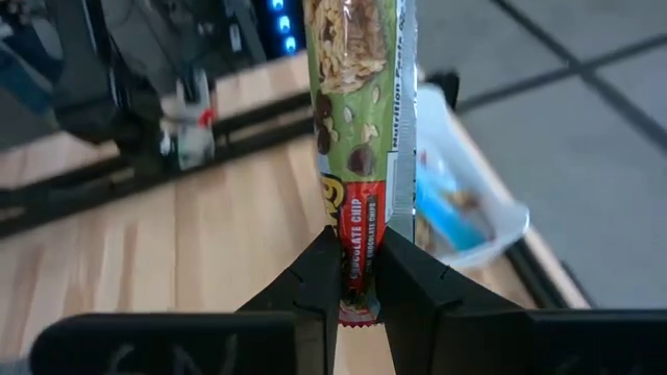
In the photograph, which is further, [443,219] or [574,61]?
[574,61]

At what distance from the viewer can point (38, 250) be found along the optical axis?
45.1 centimetres

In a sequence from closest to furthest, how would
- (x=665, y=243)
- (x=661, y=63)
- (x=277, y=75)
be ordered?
1. (x=277, y=75)
2. (x=665, y=243)
3. (x=661, y=63)

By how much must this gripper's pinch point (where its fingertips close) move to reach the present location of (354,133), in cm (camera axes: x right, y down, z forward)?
(-0.4, -3.2, -2.1)

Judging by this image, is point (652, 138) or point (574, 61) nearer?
point (652, 138)

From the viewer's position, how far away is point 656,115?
1.32 metres

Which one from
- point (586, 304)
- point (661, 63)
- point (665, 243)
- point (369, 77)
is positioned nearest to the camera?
point (369, 77)

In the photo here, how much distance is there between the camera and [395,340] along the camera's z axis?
84mm

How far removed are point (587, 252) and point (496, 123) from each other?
607mm

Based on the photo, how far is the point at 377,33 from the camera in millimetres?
85

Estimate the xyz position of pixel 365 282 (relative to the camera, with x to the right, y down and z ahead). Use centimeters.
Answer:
(1.0, 2.8, 9.8)

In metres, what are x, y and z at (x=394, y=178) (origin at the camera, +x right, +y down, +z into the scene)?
(0.018, -0.002, 0.096)

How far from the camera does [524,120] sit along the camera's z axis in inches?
55.83

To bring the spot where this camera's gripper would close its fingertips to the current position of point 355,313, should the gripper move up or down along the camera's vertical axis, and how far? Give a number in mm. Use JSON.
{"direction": "down", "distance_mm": 20}

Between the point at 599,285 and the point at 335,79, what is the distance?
4.273 feet

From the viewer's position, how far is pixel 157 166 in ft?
1.47

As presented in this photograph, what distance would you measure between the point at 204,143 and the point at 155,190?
0.318 feet

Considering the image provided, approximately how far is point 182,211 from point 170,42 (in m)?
2.00

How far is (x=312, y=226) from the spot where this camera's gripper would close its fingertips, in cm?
29.4

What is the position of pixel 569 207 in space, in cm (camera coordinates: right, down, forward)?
(83.9, 8.1, 118.1)

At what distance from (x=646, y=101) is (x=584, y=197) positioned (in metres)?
0.57

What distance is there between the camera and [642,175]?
119.8 cm

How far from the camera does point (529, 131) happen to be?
1.38 meters

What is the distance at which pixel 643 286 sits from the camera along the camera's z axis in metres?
1.01

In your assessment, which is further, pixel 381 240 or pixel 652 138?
pixel 652 138

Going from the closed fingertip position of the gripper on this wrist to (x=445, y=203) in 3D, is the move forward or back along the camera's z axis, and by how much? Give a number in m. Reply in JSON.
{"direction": "forward", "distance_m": 0.238}

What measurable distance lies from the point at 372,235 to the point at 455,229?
273mm
